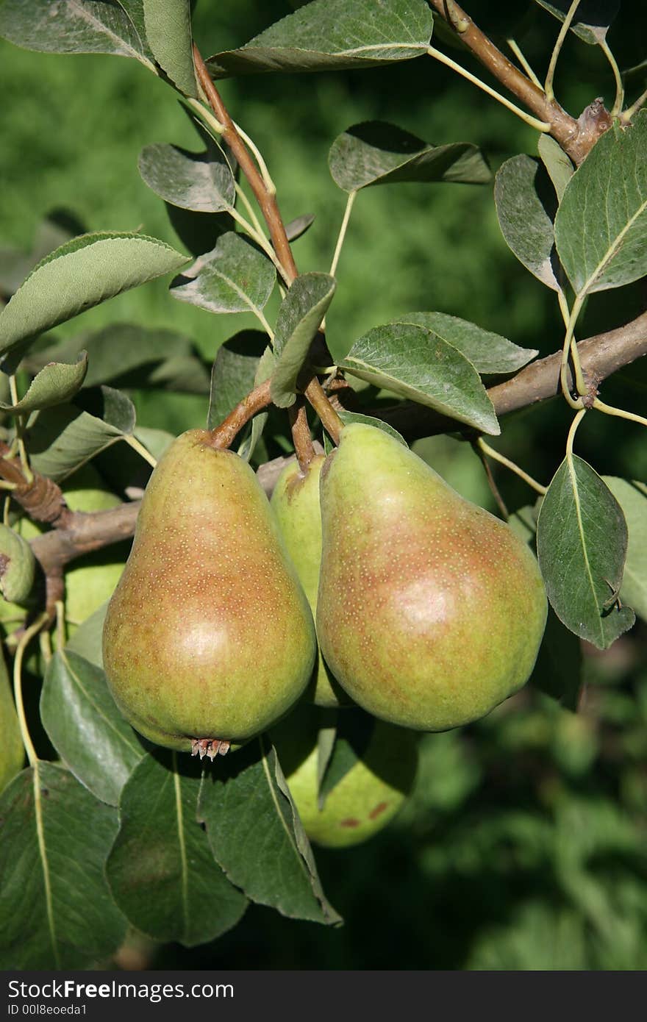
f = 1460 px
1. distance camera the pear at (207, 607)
40.4 cm.
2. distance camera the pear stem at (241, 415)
43.7 cm.
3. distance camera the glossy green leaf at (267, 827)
46.4 cm.
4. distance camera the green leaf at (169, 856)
47.2 cm.
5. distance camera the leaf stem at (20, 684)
48.6 cm.
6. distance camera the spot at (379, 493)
41.5 cm.
